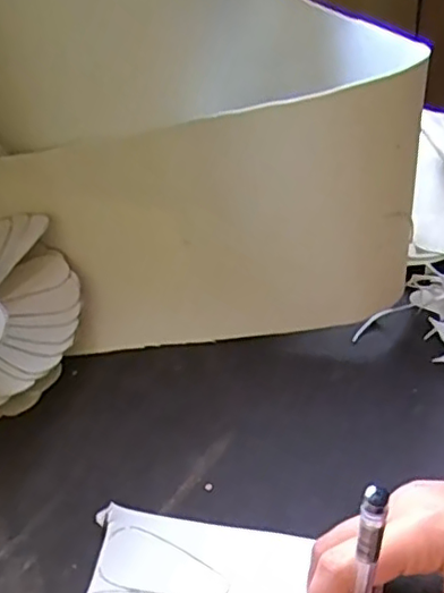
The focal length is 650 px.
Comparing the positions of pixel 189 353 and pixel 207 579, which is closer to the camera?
pixel 207 579

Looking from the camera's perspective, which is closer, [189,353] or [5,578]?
[5,578]

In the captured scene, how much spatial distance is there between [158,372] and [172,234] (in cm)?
9.3

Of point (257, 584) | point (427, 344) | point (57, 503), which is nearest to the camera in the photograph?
point (257, 584)

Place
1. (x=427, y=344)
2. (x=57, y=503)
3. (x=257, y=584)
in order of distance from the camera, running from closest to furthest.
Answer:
(x=257, y=584), (x=57, y=503), (x=427, y=344)

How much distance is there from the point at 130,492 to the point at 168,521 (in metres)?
0.030

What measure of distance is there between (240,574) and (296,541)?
3.4 cm

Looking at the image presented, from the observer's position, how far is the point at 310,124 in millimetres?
389

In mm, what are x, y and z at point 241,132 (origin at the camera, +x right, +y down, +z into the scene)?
(12, -99, 404)

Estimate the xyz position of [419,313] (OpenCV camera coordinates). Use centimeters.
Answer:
(13.5, 1.2, 43.8)

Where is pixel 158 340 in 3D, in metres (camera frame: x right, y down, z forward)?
(-0.044, 0.031, 0.459)

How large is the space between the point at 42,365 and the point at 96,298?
63 millimetres

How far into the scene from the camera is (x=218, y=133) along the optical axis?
408 mm

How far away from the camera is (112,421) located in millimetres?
414

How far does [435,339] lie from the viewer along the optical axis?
0.424 meters

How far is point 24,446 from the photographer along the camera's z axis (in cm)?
40.4

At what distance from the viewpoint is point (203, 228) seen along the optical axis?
1.445 feet

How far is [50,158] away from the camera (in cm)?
45.7

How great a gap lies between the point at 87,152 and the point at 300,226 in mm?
147

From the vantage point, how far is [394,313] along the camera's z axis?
44.0 cm

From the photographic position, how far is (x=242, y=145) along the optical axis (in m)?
0.408

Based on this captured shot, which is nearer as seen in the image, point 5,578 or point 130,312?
point 5,578

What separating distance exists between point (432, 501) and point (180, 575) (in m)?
0.146
